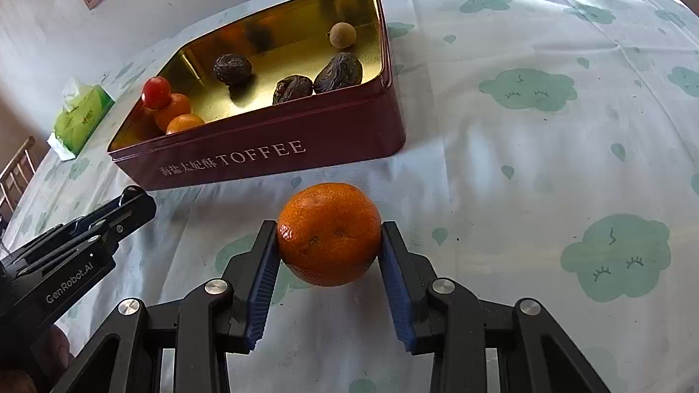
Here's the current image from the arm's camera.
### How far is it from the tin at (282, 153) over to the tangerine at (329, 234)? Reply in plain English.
A string stretched from the tin to the tangerine would measure 0.083 meters.

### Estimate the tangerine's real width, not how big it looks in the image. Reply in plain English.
The real width of the tangerine is roughly 0.038 meters.

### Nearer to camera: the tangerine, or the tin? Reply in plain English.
Depth-wise, of the tangerine and the tin, the nearer is the tangerine.

